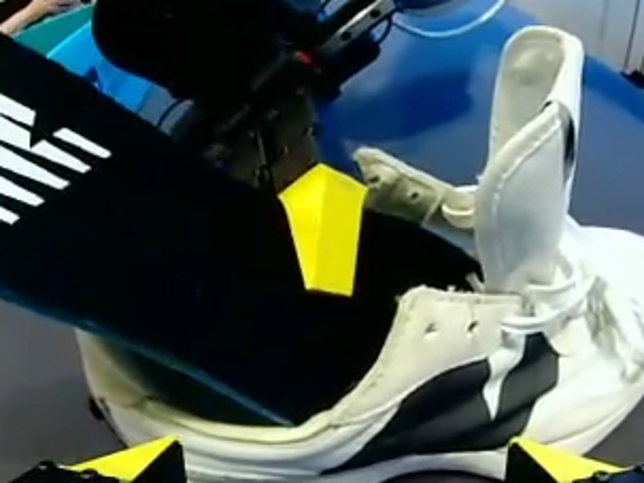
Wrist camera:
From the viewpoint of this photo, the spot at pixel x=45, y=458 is 201 millimeters away.
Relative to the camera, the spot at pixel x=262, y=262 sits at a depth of 127 millimeters.
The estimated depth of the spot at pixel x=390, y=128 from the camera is 410 millimeters.
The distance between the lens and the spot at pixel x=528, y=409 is 157 millimeters.
